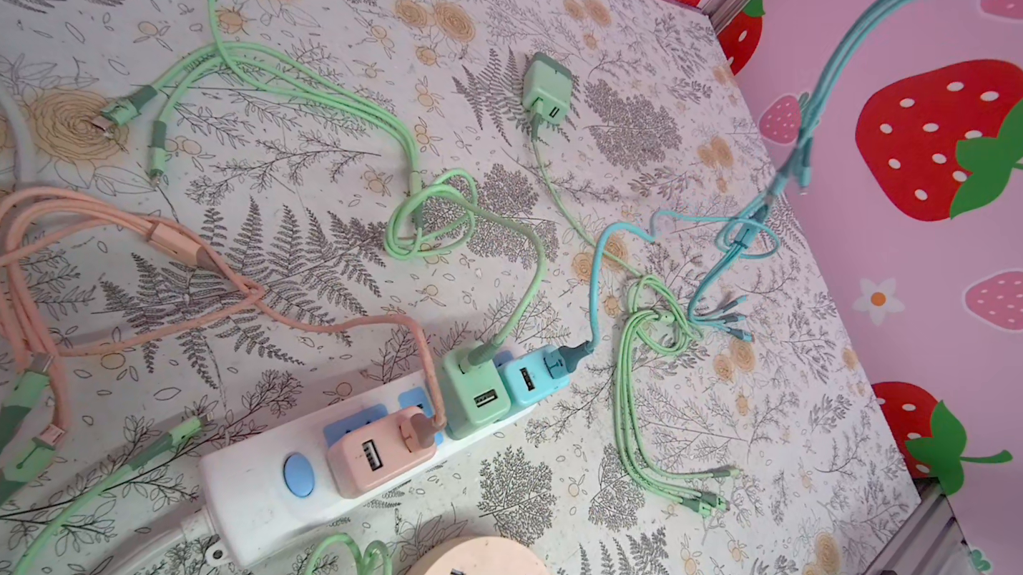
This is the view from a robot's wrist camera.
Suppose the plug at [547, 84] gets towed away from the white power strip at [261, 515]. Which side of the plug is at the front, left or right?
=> right
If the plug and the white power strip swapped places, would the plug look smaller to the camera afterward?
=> no
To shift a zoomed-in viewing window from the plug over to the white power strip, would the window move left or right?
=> left
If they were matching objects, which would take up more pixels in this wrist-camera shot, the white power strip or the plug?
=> the white power strip
